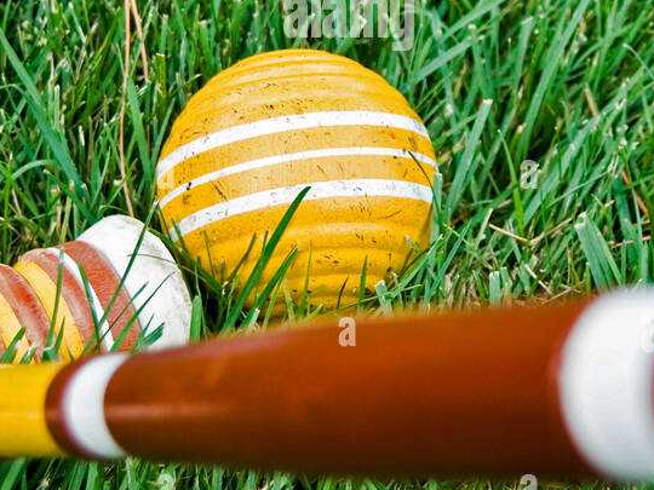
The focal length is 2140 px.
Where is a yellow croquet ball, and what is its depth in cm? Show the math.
Pixel: (292, 157)
Edge pixels: (164, 154), (428, 195)
Size in the image = sqrt((428 - 164)^2 + (195 - 154)^2) = 267 px
True size ≈ 8.0 cm
Depth = focal length * true size / size in the image = 2140 * 8.0 / 267 = 64.1 cm
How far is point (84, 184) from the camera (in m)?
0.684
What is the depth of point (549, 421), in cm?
40.9
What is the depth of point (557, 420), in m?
0.408
